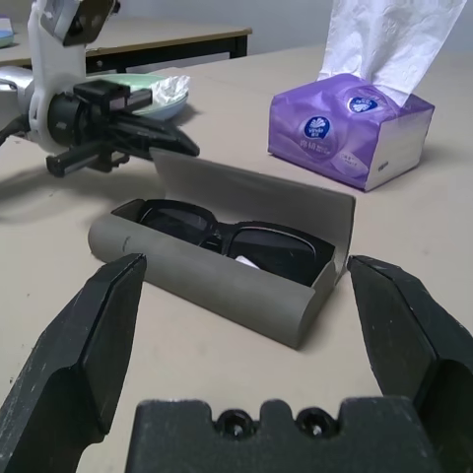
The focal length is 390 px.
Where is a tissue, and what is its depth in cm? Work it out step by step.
Position in the image: (383, 41)
Opposite edges: (329, 32), (436, 53)
Size in pixels = sqrt((436 - 329)^2 + (53 - 32)^2) = 109 px
Real size: about 9.8 cm
Distance = focal length * real size / size in pixels = 390 * 9.8 / 109 = 35.1 cm
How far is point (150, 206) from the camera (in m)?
0.286
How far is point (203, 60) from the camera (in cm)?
150.5
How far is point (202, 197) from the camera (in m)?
0.297
